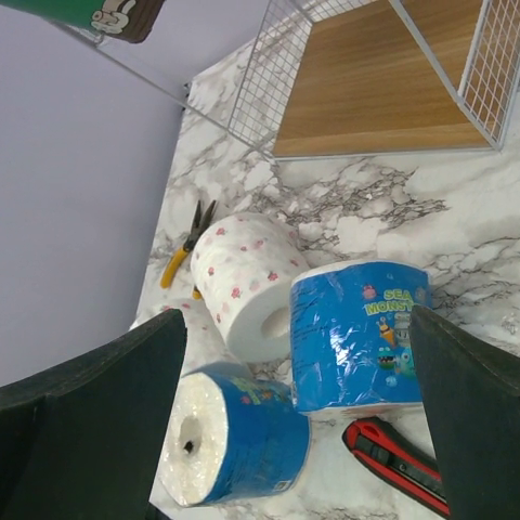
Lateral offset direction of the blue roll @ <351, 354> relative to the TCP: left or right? right
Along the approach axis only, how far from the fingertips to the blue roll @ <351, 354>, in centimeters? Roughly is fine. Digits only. 5
